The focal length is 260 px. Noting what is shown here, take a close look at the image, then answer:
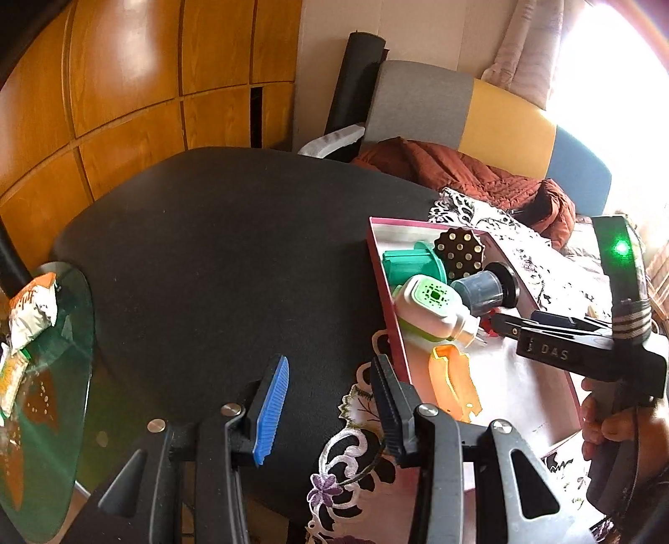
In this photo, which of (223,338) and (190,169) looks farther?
(190,169)

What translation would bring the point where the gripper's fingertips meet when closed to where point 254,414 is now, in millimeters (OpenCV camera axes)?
(-23, 4, -58)

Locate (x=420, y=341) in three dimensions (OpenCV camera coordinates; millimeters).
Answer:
(82, 44, 221)

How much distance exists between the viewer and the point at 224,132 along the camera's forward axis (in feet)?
2.663

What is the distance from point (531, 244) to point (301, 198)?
1.465ft

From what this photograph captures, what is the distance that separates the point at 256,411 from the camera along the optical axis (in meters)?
0.074

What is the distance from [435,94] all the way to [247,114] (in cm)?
77.2

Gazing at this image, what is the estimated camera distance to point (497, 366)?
0.671 feet

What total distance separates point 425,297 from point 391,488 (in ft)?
0.495

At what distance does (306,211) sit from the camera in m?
0.358

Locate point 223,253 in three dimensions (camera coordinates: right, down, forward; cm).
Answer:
(-12.6, -4.6, 28.6)

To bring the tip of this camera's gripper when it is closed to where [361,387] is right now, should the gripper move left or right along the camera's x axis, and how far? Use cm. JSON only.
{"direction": "right", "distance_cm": 2.6}

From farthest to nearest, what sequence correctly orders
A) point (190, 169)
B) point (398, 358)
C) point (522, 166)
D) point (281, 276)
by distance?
point (522, 166), point (190, 169), point (281, 276), point (398, 358)

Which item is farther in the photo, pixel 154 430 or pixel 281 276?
pixel 281 276

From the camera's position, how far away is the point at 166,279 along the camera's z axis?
0.825 feet

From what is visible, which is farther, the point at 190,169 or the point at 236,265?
the point at 190,169

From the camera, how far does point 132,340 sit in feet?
0.648

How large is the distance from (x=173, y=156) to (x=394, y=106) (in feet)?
2.631

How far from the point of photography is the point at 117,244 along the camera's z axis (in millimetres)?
291

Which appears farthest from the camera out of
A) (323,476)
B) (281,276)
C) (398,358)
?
(281,276)

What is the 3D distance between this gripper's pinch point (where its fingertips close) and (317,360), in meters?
0.078

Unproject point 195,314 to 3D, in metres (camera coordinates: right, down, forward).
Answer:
(-0.130, 0.021, 0.225)

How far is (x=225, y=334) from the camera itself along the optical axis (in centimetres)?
21.3

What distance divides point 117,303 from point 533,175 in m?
1.214

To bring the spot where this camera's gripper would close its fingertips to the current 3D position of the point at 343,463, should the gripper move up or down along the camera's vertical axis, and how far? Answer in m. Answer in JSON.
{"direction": "down", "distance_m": 0.082}

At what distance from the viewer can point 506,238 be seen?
37.6 cm

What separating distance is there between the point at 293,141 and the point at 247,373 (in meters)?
1.442
